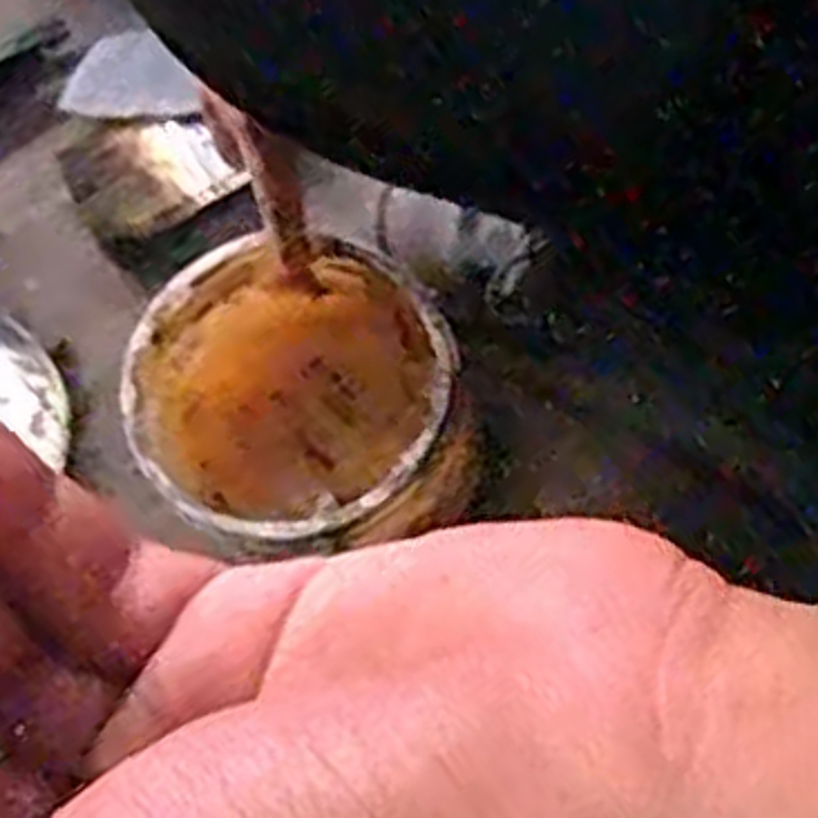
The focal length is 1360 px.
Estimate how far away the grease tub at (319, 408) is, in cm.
68.8
